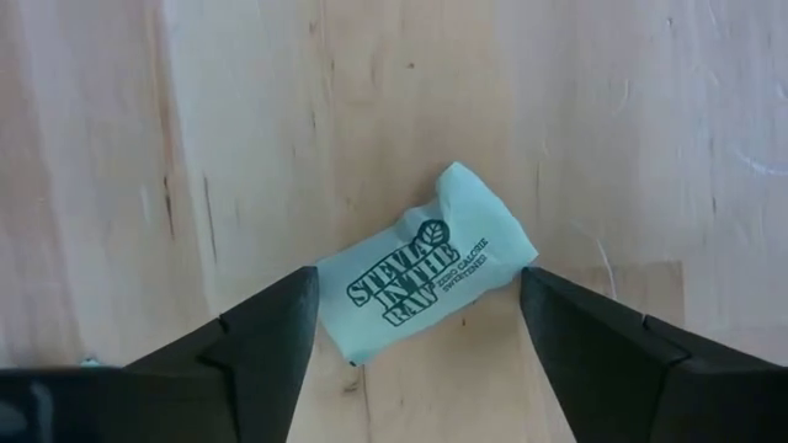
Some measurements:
the pale green packet broader than 6cm
A. Yes
B. No
-> B
wondering how long the pale green packet is
A. 11.8cm
B. 5.7cm
C. 2.7cm
-> B
I'd like the distance from the camera to the pale green packet.
A. 9.9cm
B. 33.0cm
C. 22.1cm
D. 14.8cm
-> A
